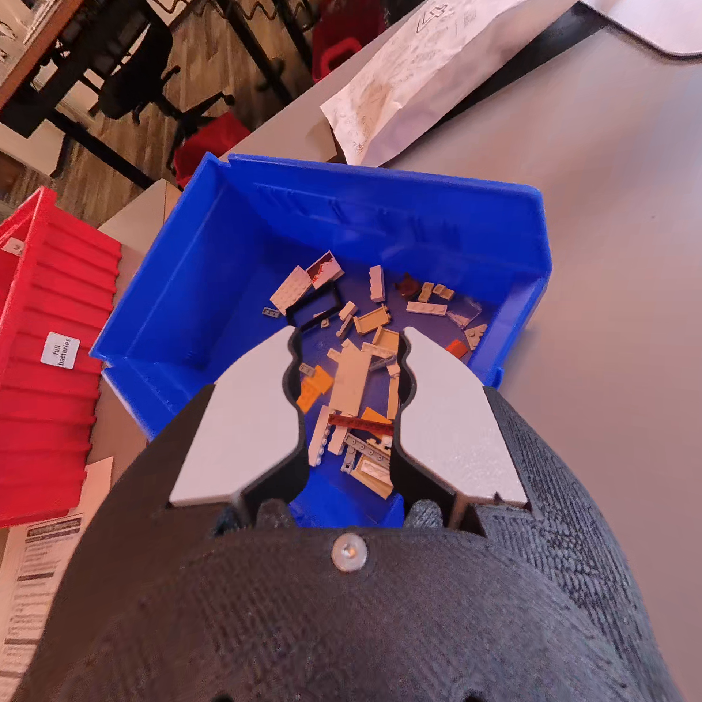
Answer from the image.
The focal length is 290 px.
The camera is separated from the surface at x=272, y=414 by 8.2 cm.
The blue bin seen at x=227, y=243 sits 30.9 cm from the camera.
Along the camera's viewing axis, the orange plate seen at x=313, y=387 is 26.5 cm out.
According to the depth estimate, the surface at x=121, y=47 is 163.0 cm from the camera.
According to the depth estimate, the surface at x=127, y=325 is 27.0 cm from the camera.
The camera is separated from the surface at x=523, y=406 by 19.6 cm.
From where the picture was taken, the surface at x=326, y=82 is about 39.1 cm away.
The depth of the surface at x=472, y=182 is 14.2 cm.
